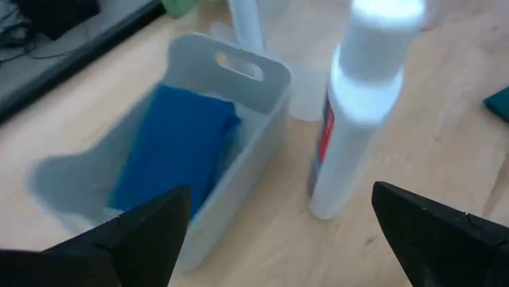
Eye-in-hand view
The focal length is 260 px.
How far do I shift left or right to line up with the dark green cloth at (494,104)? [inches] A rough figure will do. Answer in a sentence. The horizontal offset in the image from the tool tip to the dark green cloth at (494,104) is 10 in right.
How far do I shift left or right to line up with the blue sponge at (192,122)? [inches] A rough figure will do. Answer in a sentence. The horizontal offset in the image from the tool tip to the blue sponge at (192,122) is 3 in left.
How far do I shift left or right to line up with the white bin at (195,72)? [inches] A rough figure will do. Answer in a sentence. The horizontal offset in the image from the tool tip to the white bin at (195,72) is 3 in left.
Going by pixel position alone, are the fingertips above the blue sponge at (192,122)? No.
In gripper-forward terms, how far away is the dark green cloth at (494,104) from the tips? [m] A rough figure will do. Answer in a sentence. Only counting the approach direction, the dark green cloth at (494,104) is forward of the fingertip plane by 0.18 m.
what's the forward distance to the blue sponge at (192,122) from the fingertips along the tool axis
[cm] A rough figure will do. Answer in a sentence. The approach depth from the fingertips to the blue sponge at (192,122) is about 13 cm.
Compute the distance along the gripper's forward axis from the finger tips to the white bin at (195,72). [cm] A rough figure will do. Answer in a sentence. The forward offset of the white bin at (195,72) from the gripper's fingertips along the tool axis is 20 cm.
